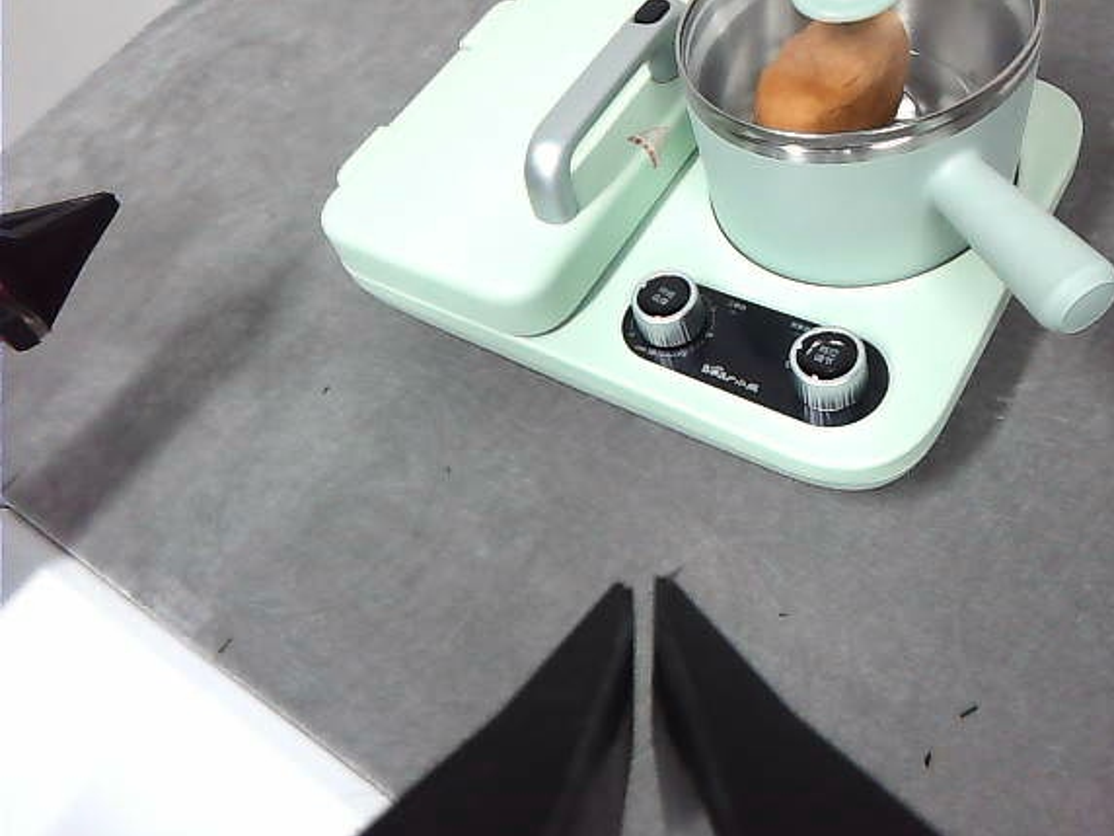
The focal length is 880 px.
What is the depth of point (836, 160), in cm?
35.6
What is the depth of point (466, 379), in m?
0.51
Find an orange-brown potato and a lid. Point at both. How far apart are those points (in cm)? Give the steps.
Orange-brown potato: pixel (838, 76), depth ≈ 38.3 cm
Lid: pixel (970, 4), depth ≈ 39.1 cm
Offset in the image plane ≈ 7.0 cm
Depth offset = 39.1 - 38.3 = 0.8 cm
Distance = sqrt(offset in the image plane^2 + depth offset^2) = sqrt(7.0^2 + 0.8^2) = 7.0 cm
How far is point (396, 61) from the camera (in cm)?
70.8
